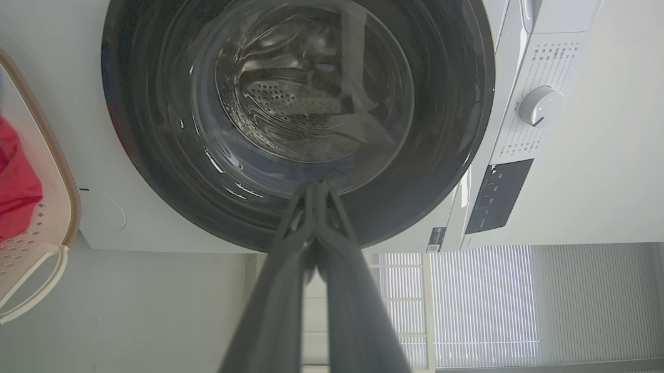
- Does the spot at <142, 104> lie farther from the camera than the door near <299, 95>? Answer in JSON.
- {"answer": false}
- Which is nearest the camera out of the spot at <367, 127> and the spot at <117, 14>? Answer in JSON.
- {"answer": "spot at <117, 14>"}
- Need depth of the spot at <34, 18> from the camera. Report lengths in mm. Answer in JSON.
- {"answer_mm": 352}
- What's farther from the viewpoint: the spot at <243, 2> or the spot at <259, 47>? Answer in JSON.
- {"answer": "spot at <259, 47>"}
